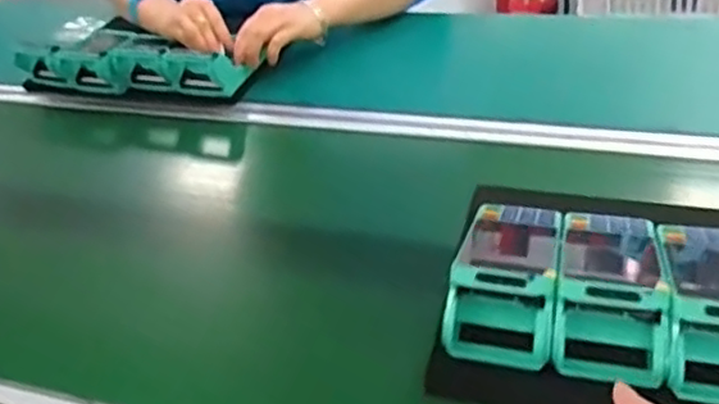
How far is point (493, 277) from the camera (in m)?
0.552
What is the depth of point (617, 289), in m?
0.532
